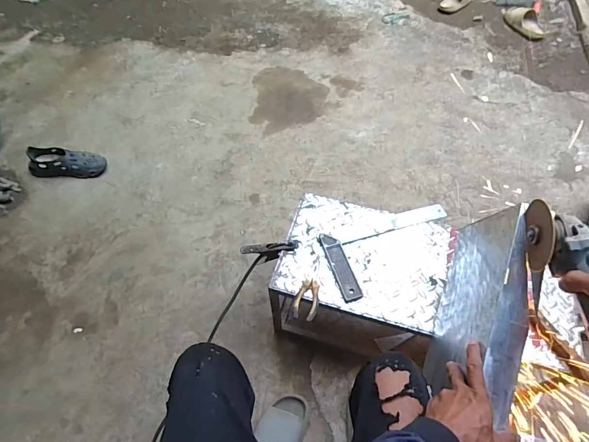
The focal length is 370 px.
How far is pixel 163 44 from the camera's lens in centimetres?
198.5

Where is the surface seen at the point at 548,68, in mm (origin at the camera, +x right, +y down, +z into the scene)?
(1265, -757, 1842)

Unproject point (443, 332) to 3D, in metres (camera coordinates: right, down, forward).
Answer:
(0.316, 0.237, 0.784)

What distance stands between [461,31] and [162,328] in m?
2.078

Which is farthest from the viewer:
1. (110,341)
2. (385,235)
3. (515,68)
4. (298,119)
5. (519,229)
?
(515,68)

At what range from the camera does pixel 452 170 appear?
1472 mm

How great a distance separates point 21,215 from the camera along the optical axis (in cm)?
132.7

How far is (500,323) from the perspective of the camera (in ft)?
1.810

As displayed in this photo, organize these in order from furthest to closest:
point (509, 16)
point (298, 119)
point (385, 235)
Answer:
1. point (509, 16)
2. point (298, 119)
3. point (385, 235)

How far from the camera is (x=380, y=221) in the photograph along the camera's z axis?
959 millimetres

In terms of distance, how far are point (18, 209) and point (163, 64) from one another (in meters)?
0.955

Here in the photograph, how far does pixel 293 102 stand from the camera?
66.82 inches

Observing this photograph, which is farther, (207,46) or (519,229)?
(207,46)

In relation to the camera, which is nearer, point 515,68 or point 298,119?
point 298,119

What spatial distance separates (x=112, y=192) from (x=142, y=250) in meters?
0.310

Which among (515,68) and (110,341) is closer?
(110,341)

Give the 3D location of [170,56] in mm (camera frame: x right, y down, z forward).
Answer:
(-640, -850, 1913)

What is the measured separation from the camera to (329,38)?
6.602 ft

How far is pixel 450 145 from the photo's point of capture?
153.9cm

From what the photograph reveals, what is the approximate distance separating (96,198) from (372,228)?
102.7 cm

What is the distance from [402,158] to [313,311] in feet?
3.015

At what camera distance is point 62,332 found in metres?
1.026

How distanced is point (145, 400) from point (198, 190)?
0.729 meters
